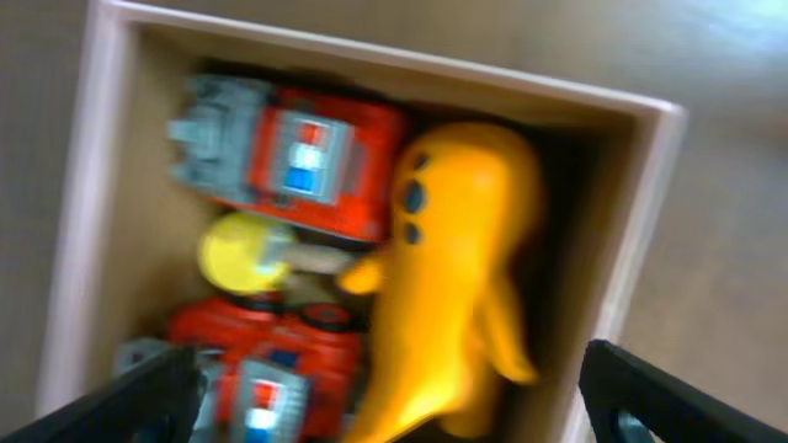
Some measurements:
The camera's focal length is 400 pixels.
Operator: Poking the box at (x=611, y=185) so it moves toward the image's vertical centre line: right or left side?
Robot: right
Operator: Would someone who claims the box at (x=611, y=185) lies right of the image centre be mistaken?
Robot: no
